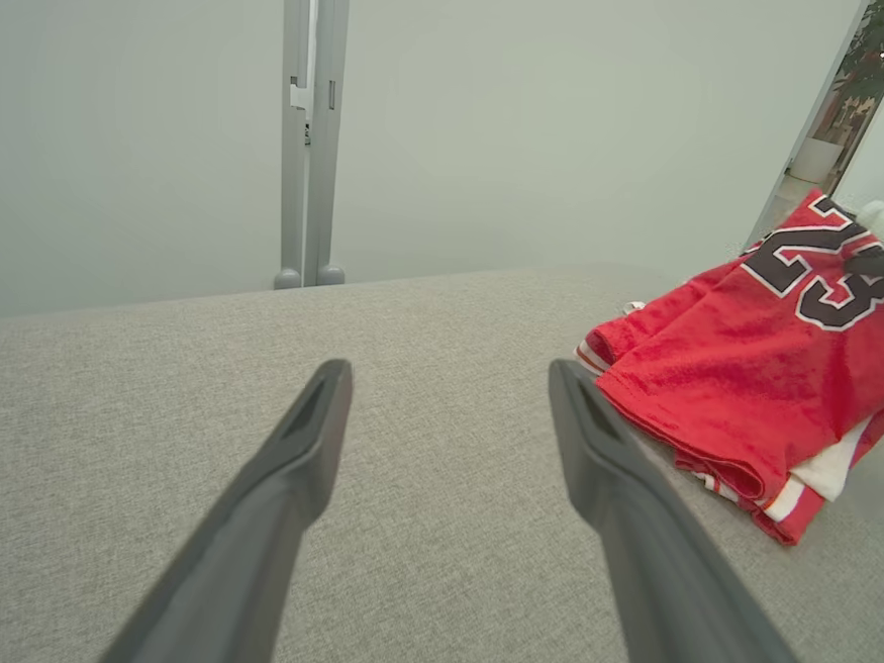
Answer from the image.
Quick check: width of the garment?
19.2 centimetres
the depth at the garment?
31.9 centimetres
